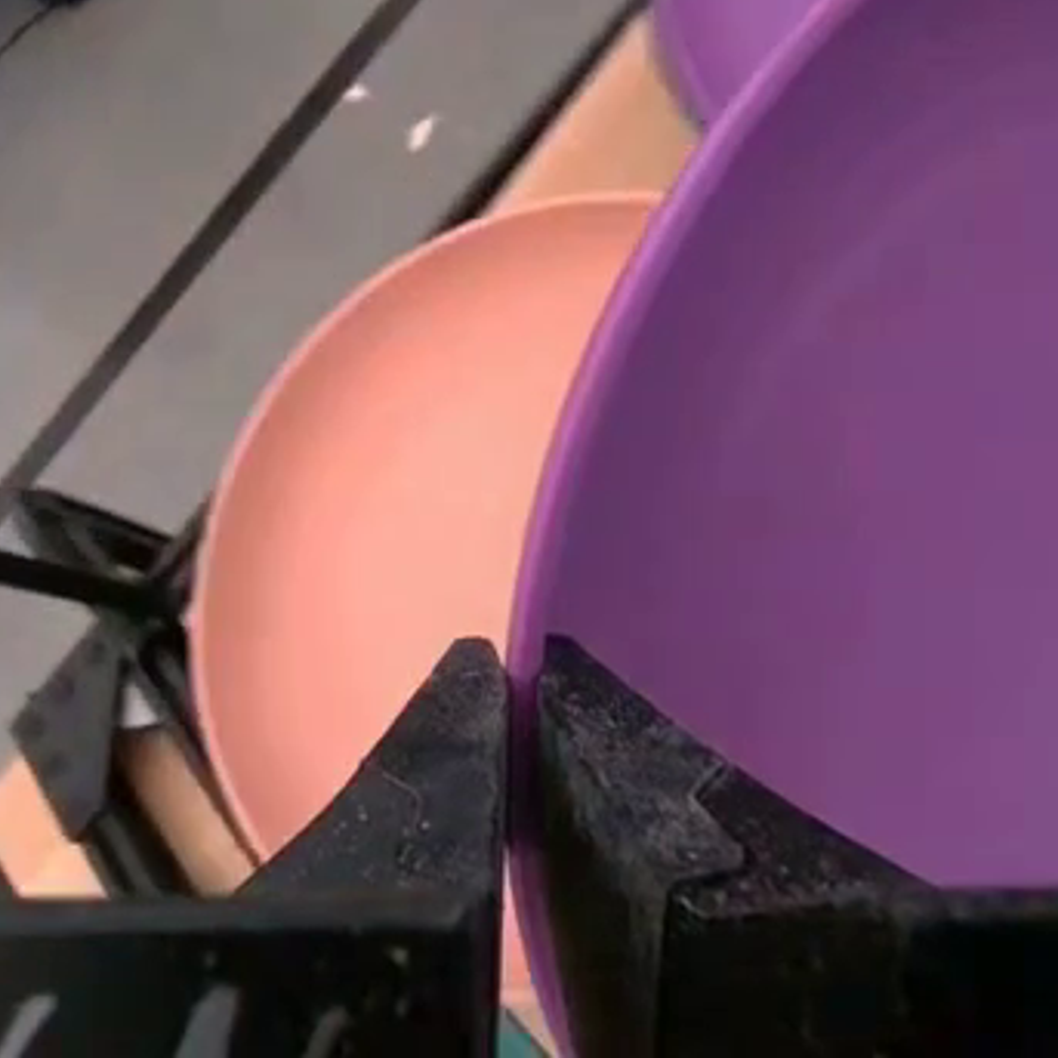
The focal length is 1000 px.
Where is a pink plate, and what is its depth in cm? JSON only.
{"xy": [374, 535], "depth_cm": 30.3}
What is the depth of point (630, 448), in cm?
10.8
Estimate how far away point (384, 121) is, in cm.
164.5
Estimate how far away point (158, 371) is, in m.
1.730
